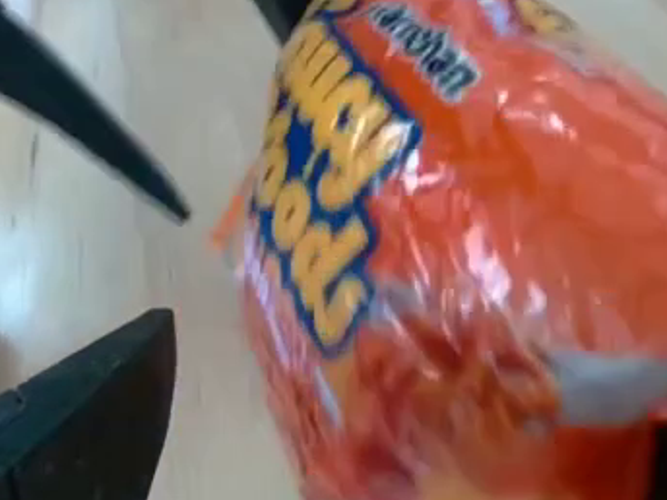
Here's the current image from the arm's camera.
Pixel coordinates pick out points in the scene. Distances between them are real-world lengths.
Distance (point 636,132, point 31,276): 22.3 cm
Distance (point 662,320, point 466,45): 5.2 cm
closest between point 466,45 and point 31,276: point 466,45
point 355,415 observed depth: 9.4 cm
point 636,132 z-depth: 8.0 cm
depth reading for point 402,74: 10.1 cm
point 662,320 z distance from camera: 6.7 cm
